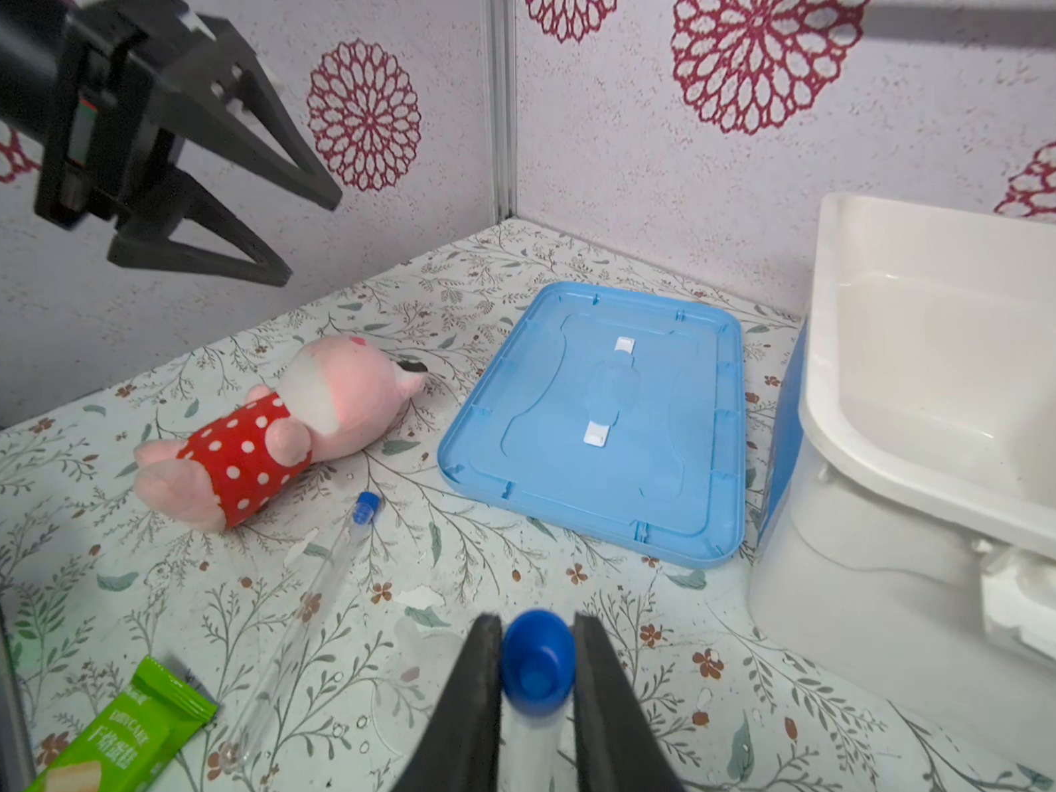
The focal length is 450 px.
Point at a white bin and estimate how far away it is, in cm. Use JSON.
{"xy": [970, 568], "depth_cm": 17.1}
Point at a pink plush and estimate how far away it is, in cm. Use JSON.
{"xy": [208, 479], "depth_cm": 28.9}
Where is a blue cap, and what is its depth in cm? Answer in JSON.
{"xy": [536, 662], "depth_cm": 8.5}
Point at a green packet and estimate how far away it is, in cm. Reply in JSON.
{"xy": [142, 728], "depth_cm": 22.9}
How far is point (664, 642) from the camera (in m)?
0.28
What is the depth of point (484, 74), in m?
0.72
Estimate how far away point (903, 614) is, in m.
0.21
